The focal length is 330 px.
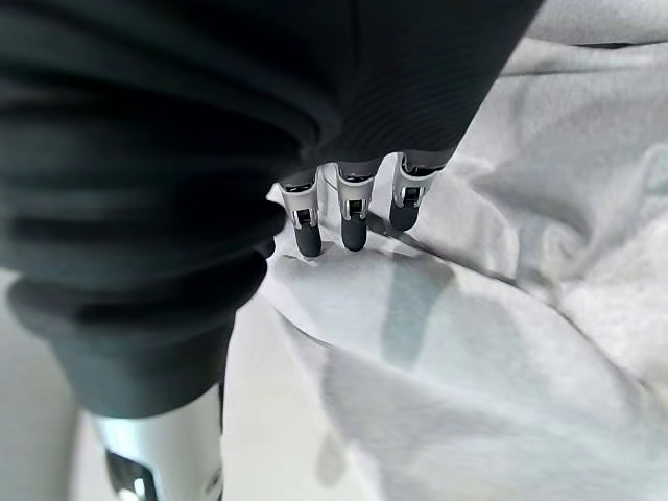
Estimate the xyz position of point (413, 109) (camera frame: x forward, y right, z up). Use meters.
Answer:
(0.079, 0.023, 0.037)

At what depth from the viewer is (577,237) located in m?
0.142

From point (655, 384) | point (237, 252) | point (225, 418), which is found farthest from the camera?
point (225, 418)

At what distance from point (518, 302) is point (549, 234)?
0.033 m

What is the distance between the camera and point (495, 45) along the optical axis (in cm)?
6.2

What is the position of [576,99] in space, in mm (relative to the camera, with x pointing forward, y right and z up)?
(154, 121, 78)

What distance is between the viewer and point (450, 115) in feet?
0.278

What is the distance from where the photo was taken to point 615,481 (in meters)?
0.128

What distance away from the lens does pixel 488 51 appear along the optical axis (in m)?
0.064

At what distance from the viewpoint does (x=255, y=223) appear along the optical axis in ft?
0.209

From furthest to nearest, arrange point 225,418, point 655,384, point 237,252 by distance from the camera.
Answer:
point 225,418 > point 655,384 > point 237,252

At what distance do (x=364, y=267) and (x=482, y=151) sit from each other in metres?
0.084

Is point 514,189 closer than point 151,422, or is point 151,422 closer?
point 151,422

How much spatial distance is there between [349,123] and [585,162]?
0.132 meters

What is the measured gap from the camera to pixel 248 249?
6.6 centimetres

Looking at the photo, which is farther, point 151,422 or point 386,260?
point 386,260

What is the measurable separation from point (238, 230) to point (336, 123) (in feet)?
0.111

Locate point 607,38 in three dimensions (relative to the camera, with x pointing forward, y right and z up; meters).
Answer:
(0.153, 0.137, 0.108)

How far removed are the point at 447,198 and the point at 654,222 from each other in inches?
3.25

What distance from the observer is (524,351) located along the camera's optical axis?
0.502ft

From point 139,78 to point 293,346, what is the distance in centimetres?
16.2

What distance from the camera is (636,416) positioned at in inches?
5.09

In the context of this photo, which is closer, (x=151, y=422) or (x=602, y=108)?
(x=151, y=422)
